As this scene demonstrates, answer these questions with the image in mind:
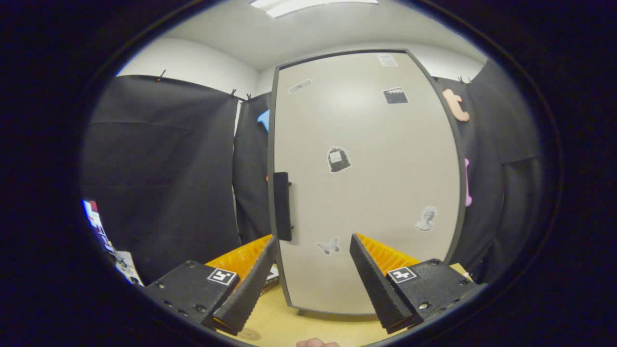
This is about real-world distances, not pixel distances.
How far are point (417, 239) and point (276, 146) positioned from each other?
0.33m

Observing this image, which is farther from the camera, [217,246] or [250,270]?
[217,246]

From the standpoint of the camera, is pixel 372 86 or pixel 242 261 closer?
pixel 242 261

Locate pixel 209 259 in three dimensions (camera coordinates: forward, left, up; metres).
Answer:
(0.680, 0.620, -0.572)

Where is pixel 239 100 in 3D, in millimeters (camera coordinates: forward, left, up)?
(1085, 611, 757)

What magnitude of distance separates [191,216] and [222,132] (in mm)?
669

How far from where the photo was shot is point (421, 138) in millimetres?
194

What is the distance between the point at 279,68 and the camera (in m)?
0.31

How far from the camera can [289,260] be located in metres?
0.29

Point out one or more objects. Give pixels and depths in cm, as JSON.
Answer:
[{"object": "door", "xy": [376, 192], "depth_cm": 22.6}]

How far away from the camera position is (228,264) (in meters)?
0.08

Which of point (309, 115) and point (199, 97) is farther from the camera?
point (199, 97)

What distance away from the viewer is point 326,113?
0.26 m

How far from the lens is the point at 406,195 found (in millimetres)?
206

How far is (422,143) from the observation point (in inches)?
7.60

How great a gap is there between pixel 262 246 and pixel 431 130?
0.949 ft

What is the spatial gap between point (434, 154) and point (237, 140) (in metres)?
1.16

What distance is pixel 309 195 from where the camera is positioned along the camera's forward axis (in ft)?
0.89
